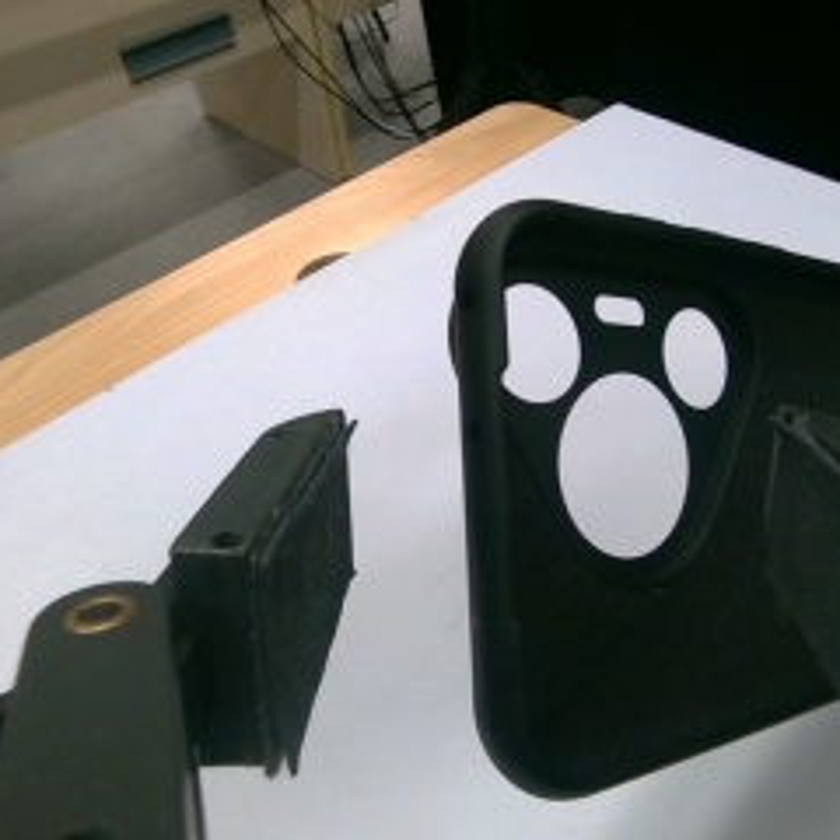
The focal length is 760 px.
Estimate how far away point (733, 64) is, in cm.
114.6
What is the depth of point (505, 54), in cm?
138.0
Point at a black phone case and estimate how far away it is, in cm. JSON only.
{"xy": [642, 656], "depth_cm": 11.0}
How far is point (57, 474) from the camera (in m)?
0.337
